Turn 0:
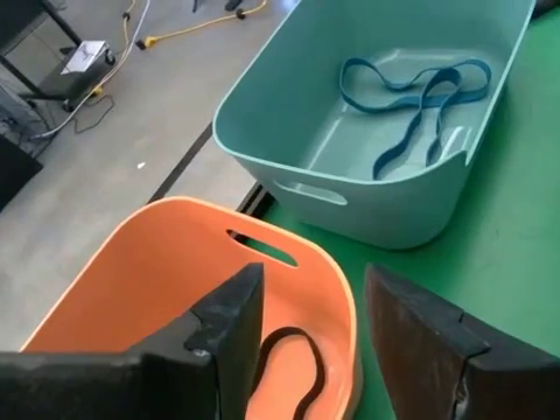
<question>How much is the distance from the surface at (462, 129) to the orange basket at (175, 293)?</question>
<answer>Approx. 0.294 m.</answer>
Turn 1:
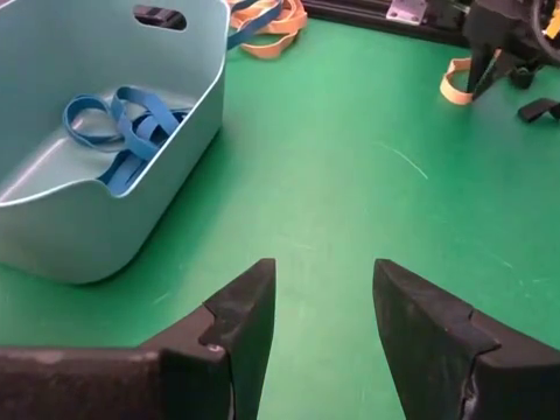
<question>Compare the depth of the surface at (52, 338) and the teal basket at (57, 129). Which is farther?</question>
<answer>The teal basket at (57, 129).</answer>
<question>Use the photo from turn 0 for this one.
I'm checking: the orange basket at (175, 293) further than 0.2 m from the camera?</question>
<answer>Yes.</answer>
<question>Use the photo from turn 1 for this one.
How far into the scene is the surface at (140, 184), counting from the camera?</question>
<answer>Approx. 0.256 m.</answer>
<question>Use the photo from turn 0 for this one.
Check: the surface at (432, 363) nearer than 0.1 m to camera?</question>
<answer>Yes.</answer>
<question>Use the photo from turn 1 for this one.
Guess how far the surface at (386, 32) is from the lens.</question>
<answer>Approx. 0.550 m.</answer>
